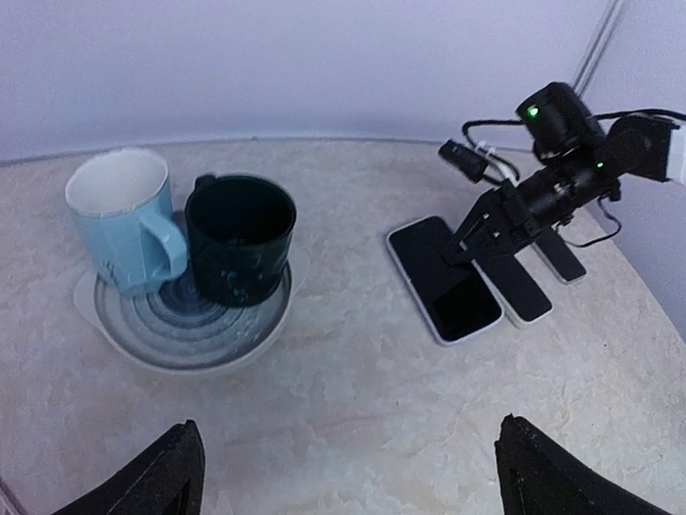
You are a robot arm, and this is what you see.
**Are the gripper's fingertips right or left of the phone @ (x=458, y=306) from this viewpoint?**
Left

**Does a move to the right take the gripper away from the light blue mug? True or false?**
True

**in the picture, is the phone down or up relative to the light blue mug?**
Down

